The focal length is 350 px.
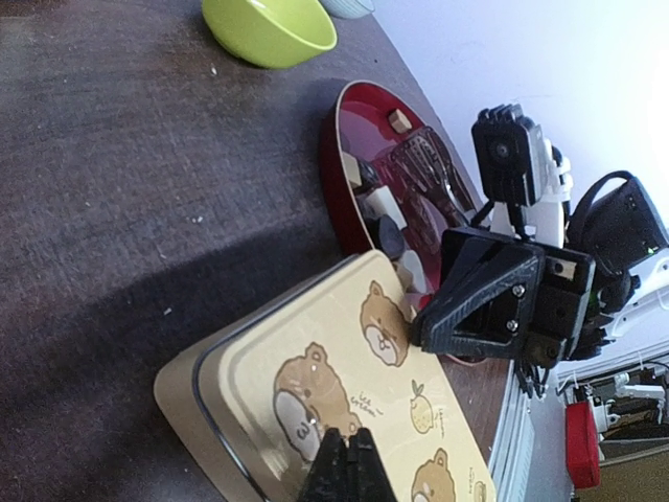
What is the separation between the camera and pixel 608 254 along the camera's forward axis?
20.2 cm

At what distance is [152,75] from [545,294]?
255 millimetres

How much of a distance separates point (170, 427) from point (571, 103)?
29.56 inches

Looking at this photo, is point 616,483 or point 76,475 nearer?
point 76,475

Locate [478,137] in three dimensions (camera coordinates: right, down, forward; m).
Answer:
(0.072, -0.066, 0.171)

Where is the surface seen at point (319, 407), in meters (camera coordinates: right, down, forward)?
(-0.008, 0.047, 0.107)

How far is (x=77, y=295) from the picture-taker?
10.4 centimetres

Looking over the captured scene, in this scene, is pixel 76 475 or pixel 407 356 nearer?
pixel 76 475

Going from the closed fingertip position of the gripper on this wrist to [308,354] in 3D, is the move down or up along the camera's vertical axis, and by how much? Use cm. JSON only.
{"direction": "up", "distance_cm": 2.3}

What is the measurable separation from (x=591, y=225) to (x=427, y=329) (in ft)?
0.54

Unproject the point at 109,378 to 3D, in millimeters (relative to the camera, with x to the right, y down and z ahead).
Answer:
(-84, 42, 103)

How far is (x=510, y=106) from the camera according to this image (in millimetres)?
158

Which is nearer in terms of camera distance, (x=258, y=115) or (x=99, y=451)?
(x=99, y=451)

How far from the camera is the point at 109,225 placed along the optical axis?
12.1 cm

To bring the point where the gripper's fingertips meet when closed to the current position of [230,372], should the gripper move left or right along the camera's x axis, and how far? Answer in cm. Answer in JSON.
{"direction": "left", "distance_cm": 3.1}

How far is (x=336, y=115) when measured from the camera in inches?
9.46

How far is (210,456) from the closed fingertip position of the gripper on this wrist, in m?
0.05

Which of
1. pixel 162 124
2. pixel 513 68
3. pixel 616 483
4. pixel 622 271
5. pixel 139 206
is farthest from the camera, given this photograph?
pixel 616 483

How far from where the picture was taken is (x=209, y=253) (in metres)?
0.16

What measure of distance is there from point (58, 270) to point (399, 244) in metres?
0.21

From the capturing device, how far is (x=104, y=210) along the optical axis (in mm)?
121

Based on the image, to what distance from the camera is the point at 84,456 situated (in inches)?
3.32

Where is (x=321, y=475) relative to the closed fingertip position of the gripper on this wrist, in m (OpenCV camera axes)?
(-0.006, -0.006, -0.025)

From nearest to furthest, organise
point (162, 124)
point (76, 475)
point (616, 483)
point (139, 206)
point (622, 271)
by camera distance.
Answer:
point (76, 475), point (139, 206), point (162, 124), point (622, 271), point (616, 483)

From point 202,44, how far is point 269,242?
14.9cm

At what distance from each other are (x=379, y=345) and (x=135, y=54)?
0.663ft

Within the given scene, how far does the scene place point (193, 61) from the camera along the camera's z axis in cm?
18.6
